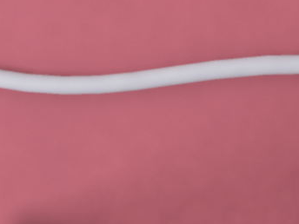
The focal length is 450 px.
[request] I'm checking: point <263, 30> further than 27 cm from the camera? Yes or no?
[reply] No
[request] Along the viewing direction, how far away is point <162, 115> in cm? Round it.
[reply] ~16 cm
[request] From point <162, 115>, how far is point <91, 10> in cm? Round it.
[reply] ~4 cm
[request] What's the camera's distance to point <203, 200> in cm? Round it.
[reply] ~16 cm
